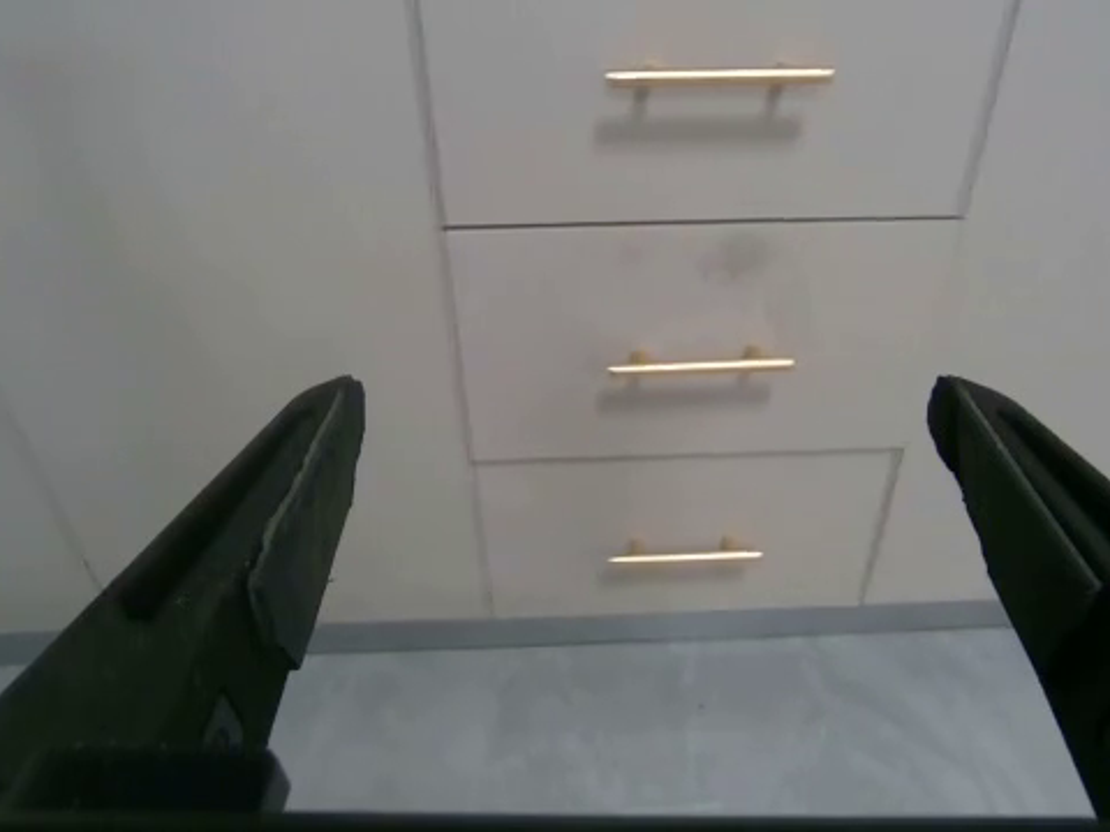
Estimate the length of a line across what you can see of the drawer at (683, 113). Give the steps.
Actual span ≈ 42.3 cm
Endpoints: (433, 113), (986, 113)
Apparent span = 986 − 433 = 553 px
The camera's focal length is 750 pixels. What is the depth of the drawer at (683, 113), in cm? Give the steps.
Depth = focal length × actual span ÷ apparent span = 750 × 42.3 ÷ 553 = 57.4 cm
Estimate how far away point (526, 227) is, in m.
0.609
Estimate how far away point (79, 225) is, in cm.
58.8
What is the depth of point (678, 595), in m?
0.885
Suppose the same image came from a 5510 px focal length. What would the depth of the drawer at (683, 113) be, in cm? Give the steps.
Depth = focal length × actual span ÷ apparent span = 5510 × 42.3 ÷ 553 = 421.5 cm
